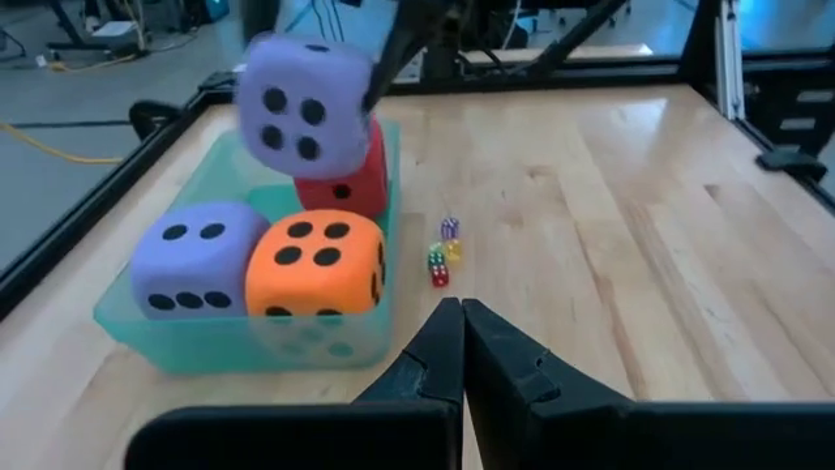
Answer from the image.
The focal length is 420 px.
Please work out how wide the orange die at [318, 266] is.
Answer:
8.1cm.
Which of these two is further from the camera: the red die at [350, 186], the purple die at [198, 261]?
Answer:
The red die.
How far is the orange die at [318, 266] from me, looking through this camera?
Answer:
25.2cm.
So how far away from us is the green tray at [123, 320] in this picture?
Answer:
25.3cm.
